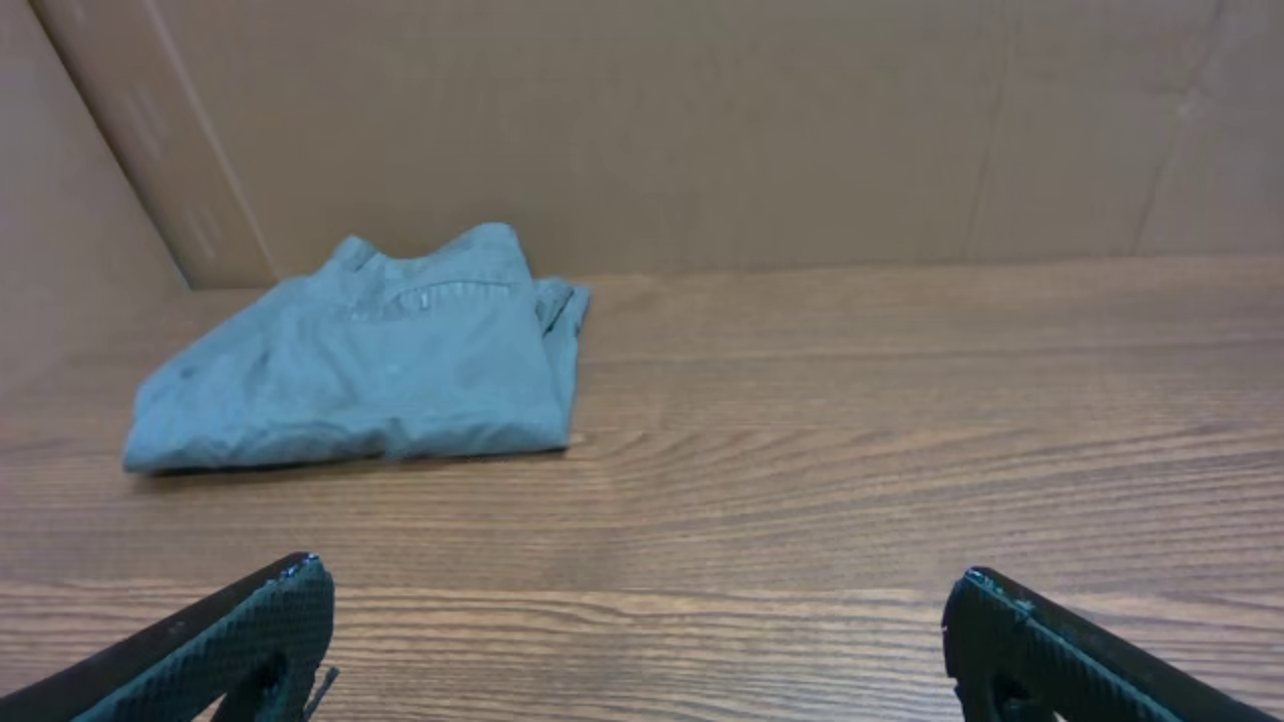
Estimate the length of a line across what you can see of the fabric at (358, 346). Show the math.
True size: about 27.7 cm
Endpoints: (177, 356), (576, 334)
Size in the image = sqrt((576 - 177)^2 + (356 - 334)^2) = 400 px
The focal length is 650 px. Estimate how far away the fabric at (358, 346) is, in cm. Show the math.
Distance from the camera = focal length * true size / size in the image = 650 * 27.7 / 400 = 45.0 cm
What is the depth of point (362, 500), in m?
0.368
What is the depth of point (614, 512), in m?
0.345
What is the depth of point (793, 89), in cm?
51.4
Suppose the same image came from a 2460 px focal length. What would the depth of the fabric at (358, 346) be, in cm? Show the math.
Distance from the camera = focal length * true size / size in the image = 2460 * 27.7 / 400 = 170.4 cm
